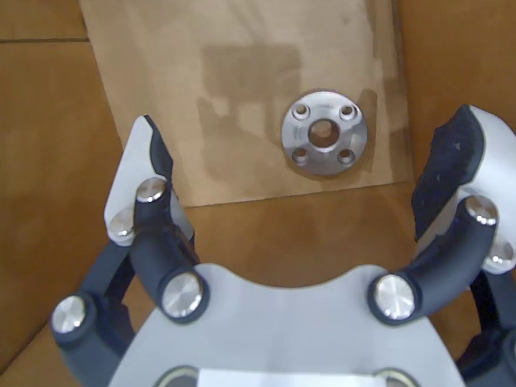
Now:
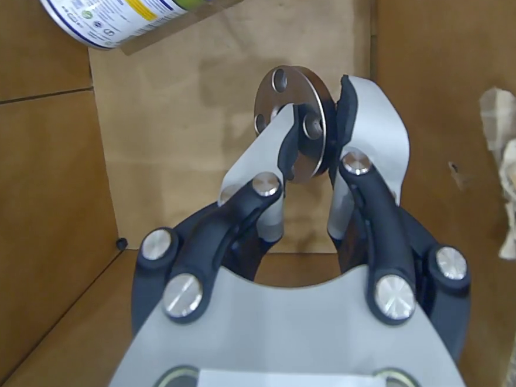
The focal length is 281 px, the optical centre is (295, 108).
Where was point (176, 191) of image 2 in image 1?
[193, 139]
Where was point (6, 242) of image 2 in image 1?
[9, 191]
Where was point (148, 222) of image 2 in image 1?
hidden
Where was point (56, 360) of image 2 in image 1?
hidden
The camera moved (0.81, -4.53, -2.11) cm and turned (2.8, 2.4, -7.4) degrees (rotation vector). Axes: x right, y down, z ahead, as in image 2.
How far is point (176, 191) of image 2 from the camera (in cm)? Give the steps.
Same point in image 1: (193, 139)
Lens distortion: small
Corrected for the turn = (193, 139) rotated by (-2.8, -2.4, 7.4) degrees = (175, 139)
Shift in y = 139 - 191 = -52 px
Pixels from centre = 139 - 108 = 31 px
Depth = (focal length × move down - pixels from centre × move ahead) / shift = (281 × (-4.53) - 31 × (-2.11)) / (-52) = (-1272.93 - (-65.41)) / (-52) = -1207.52 / (-52) = 23.2 cm
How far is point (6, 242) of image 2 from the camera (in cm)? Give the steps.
Same point in image 1: (9, 191)
Lens distortion: too large to triangulate
Depth by eye ≈ 14.5 cm
